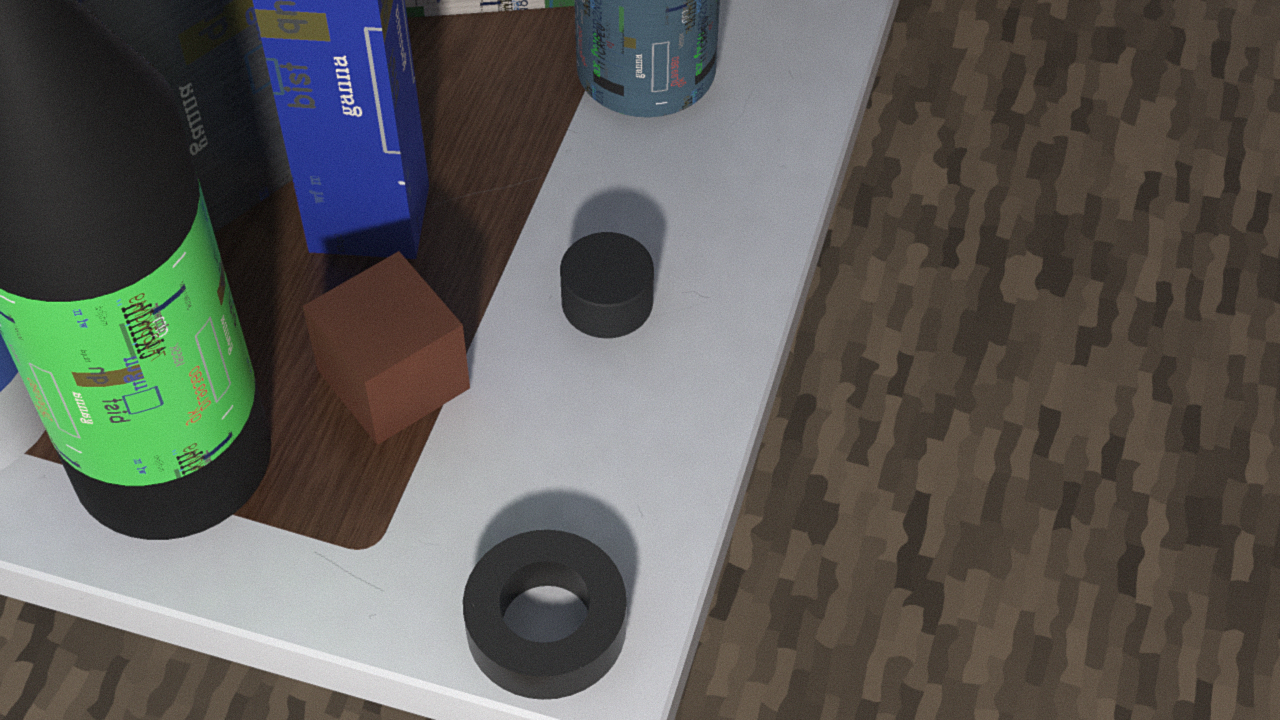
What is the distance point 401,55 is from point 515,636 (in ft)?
0.724

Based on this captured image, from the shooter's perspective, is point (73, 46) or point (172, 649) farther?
point (172, 649)

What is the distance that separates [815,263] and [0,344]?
1.082 ft

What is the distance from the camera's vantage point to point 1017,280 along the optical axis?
5.609 feet

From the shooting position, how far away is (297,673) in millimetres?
708

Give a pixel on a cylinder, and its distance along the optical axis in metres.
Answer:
(607,284), 0.754 metres

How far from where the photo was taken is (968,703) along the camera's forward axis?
58.32 inches

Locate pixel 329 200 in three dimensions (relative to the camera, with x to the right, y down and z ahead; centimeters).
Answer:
(-12.2, -6.3, 76.0)

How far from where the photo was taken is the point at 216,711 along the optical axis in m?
1.474

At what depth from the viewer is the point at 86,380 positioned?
2.053ft

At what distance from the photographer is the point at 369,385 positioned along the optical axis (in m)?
0.706

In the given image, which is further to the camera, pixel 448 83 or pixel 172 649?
pixel 172 649

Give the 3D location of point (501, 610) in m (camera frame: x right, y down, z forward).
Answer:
(-0.050, 0.090, 0.690)

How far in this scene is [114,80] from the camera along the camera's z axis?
0.557 m

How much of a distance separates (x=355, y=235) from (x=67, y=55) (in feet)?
0.798

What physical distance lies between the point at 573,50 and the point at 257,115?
6.12 inches

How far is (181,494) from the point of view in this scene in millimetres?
692

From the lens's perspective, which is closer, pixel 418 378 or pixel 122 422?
pixel 122 422
